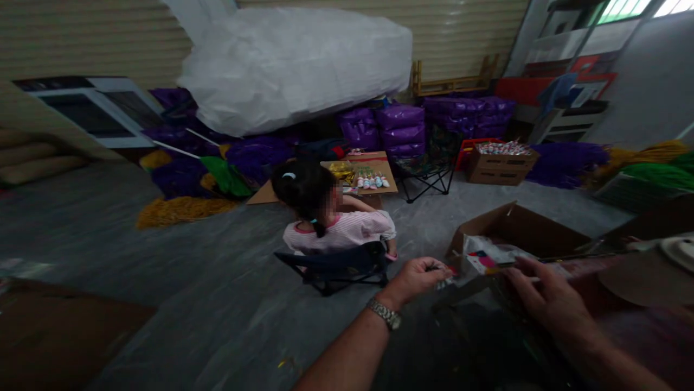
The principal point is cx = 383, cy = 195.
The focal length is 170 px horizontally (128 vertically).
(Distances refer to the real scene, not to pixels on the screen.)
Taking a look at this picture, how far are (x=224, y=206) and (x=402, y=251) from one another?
162.2 centimetres

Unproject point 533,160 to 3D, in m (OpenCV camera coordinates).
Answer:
(1.171, -0.368, 1.361)

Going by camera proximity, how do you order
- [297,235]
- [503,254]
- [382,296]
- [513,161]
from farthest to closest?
[513,161] → [503,254] → [297,235] → [382,296]

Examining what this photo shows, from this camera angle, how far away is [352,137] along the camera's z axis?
1543mm

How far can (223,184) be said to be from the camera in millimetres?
1320

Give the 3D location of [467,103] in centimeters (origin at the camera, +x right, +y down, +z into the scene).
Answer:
(76.8, -112.0, 159.2)

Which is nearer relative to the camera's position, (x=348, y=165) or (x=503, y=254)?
(x=503, y=254)

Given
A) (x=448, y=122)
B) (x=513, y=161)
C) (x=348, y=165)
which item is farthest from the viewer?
(x=448, y=122)

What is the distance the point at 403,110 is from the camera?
4.574ft

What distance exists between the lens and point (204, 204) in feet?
4.710

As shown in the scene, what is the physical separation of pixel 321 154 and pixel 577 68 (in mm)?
2075

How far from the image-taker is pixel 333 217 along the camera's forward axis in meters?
0.511

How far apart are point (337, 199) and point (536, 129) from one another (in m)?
2.188

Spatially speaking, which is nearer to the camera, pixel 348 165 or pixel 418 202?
pixel 348 165

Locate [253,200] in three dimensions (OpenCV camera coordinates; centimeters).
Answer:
(-63.7, 3.2, 85.2)

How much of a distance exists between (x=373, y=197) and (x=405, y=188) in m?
0.636

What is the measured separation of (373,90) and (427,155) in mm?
864

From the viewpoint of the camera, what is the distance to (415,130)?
1.393 meters

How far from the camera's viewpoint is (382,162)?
1.094 m

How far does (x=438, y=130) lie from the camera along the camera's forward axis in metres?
1.263

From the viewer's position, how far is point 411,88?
2.382 m

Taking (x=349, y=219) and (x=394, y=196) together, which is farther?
(x=394, y=196)

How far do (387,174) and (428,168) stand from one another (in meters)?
0.530
